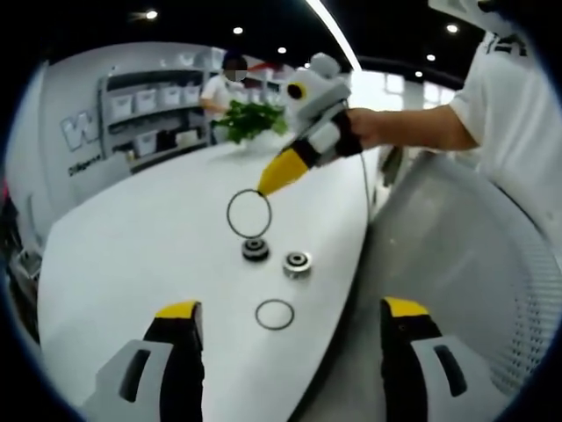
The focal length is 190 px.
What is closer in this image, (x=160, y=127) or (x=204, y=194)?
(x=204, y=194)

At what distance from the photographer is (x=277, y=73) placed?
3.380 meters

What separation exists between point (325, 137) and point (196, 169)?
0.753m

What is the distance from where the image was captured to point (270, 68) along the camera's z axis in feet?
9.815

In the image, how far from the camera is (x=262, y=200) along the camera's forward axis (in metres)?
0.459

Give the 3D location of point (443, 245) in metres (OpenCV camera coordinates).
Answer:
(0.163, 0.031, 0.142)

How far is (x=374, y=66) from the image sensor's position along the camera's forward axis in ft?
11.042

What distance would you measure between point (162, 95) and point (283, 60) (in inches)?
143.26

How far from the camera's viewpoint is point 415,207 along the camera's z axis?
234mm

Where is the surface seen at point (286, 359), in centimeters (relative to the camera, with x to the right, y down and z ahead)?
(0.0, 14.6, 15.0)

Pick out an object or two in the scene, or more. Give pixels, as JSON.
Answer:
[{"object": "loose ring", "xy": [275, 315]}]

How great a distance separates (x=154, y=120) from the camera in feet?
6.157

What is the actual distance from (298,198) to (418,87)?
541.6 cm

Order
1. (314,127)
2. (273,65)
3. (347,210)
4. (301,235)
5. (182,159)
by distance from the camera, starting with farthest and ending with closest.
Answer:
(273,65) > (182,159) > (347,210) > (301,235) > (314,127)

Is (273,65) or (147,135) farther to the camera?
(273,65)

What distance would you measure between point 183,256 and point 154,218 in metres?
0.201

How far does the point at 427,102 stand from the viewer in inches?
123.19

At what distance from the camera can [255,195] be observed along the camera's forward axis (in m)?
0.484
